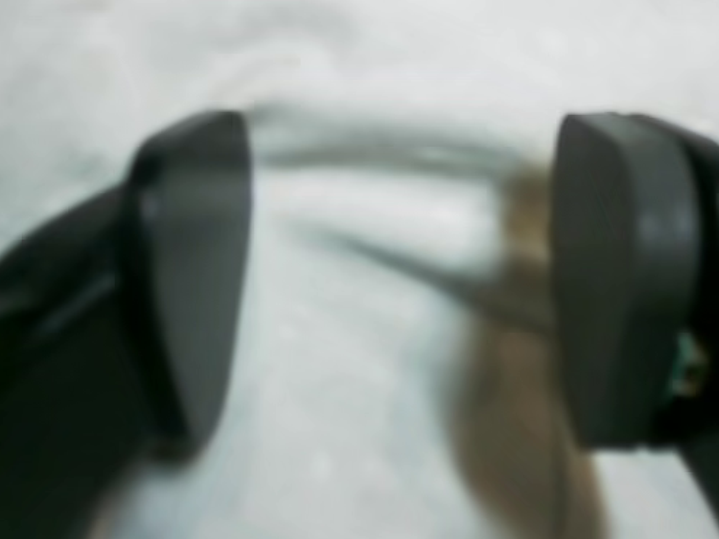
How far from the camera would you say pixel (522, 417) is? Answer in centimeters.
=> 12.8
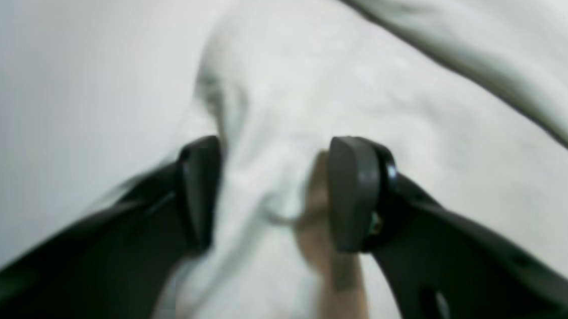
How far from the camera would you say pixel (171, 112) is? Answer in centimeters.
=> 13.5
